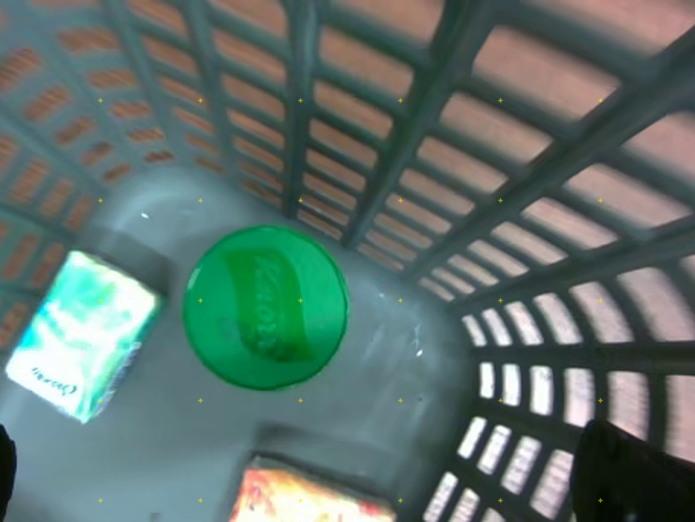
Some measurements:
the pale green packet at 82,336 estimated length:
3.0 in.
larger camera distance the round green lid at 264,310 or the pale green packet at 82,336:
The pale green packet.
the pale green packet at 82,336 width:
2.1 in.
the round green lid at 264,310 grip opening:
2.4 in.
